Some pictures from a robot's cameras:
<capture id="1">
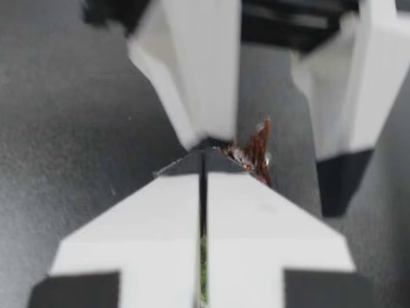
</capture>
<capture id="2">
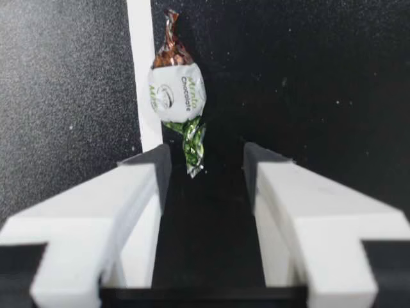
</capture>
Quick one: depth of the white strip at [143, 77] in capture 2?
About 0.161 m.
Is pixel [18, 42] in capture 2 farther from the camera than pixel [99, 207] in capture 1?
No.
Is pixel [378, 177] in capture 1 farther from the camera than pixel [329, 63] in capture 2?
Yes.
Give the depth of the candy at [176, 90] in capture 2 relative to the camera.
About 0.151 m.
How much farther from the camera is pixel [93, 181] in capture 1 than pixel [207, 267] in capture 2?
0.180 m.
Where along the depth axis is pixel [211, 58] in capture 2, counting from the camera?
About 0.159 m.
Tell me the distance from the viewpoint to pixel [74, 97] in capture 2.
About 0.163 m.
